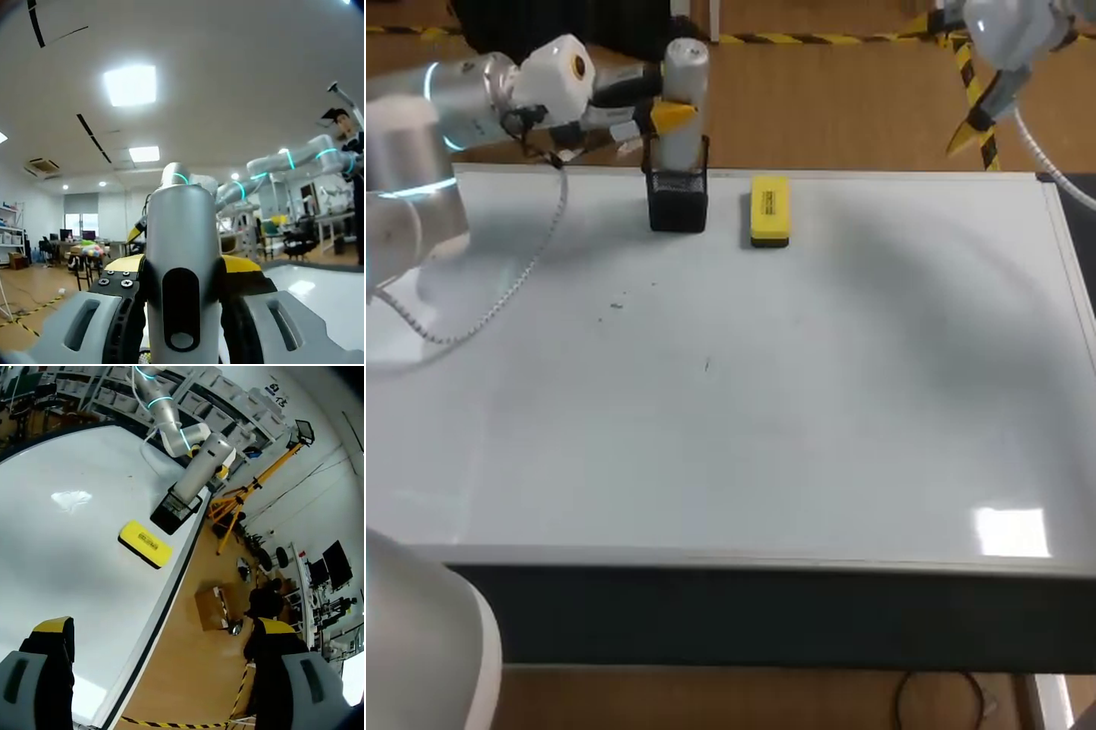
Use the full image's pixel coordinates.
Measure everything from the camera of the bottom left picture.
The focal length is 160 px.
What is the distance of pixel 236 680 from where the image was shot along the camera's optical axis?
45.69 inches

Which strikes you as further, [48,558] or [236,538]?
[236,538]

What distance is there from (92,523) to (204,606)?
3.873 ft

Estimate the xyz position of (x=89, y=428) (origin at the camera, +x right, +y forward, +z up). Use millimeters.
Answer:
(-363, 438, 503)

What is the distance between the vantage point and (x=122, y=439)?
1.714 ft

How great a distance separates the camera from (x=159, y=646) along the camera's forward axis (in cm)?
96.3

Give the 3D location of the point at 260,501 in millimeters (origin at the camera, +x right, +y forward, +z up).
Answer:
(1287, 2299, 750)

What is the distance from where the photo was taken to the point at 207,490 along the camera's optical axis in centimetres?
68.8

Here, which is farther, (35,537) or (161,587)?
(161,587)

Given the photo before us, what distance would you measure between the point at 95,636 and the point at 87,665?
5.1cm

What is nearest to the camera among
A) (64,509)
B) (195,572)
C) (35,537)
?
(35,537)

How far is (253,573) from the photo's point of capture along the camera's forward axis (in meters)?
2.241

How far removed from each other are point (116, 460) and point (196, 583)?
1242 millimetres

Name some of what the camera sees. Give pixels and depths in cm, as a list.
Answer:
- eraser (145, 544): 30.8 cm

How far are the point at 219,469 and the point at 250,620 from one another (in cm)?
193.8

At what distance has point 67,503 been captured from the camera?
0.264 metres

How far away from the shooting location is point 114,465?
40.8cm

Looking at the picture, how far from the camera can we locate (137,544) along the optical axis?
11.70 inches
